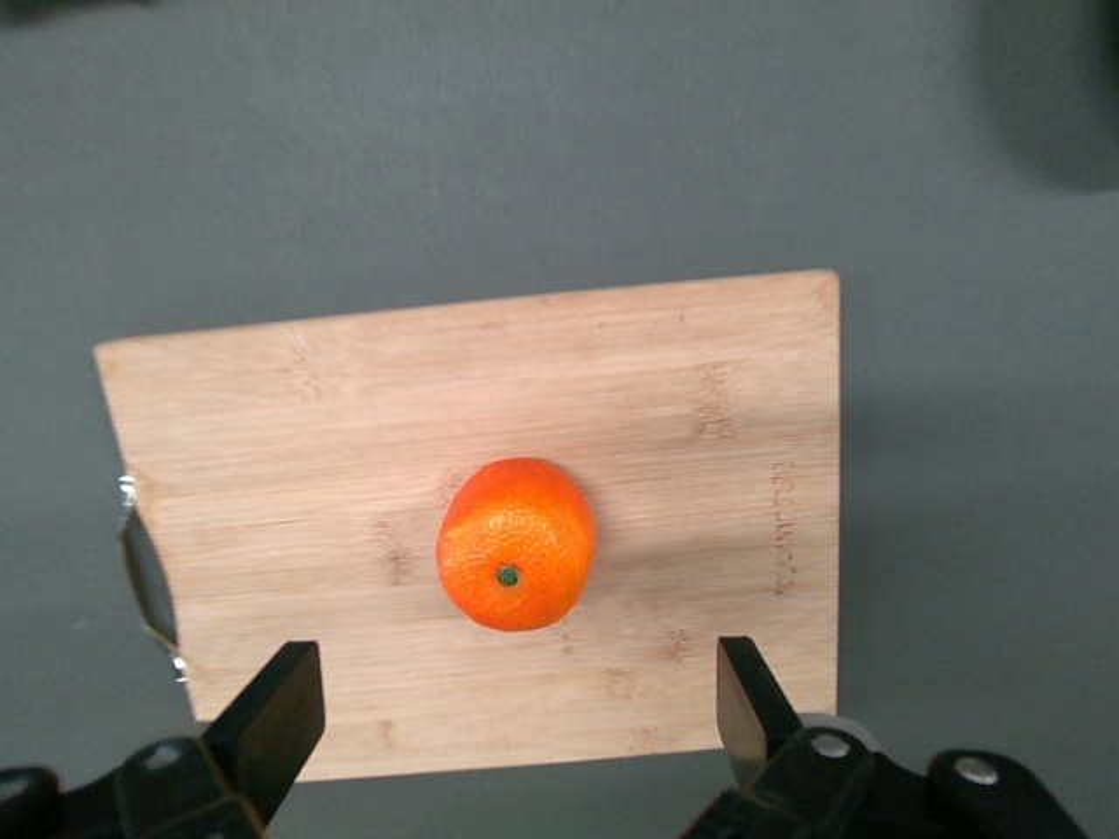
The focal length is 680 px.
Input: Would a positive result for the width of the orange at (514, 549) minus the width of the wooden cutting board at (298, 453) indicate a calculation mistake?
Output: Yes.
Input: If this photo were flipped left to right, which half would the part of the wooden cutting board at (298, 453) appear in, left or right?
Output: Right.
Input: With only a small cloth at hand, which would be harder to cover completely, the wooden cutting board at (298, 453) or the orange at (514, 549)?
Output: The wooden cutting board.
